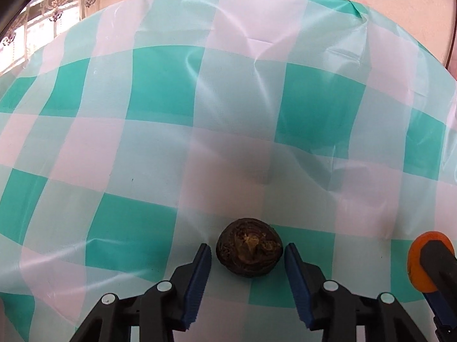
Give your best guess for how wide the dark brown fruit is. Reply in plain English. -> The width of the dark brown fruit is 3.7 centimeters.
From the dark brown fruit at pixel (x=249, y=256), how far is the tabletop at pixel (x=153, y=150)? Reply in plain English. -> Going straight from the dark brown fruit to the tabletop covers 9.4 centimeters.
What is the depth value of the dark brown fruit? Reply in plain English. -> From the viewpoint of this photo, the dark brown fruit is 10.7 centimeters away.
